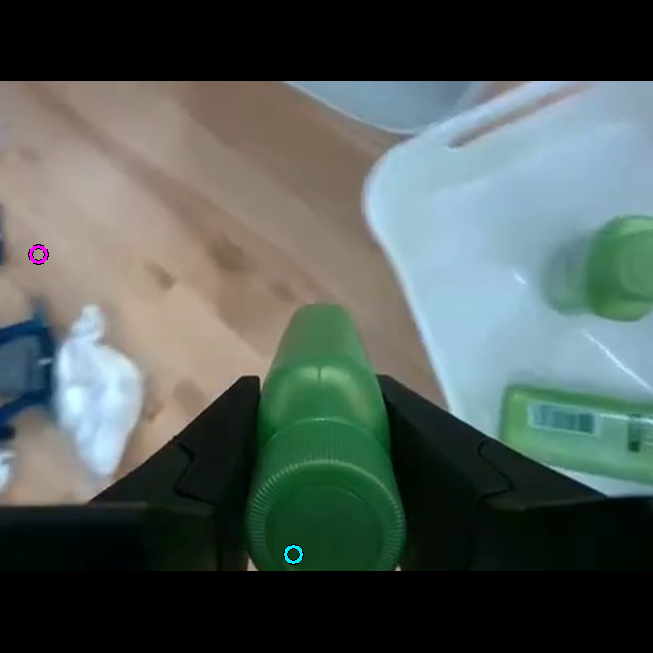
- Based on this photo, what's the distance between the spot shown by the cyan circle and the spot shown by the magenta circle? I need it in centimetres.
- about 35.0 cm
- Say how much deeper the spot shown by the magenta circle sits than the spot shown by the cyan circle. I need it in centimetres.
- about 27.1 cm
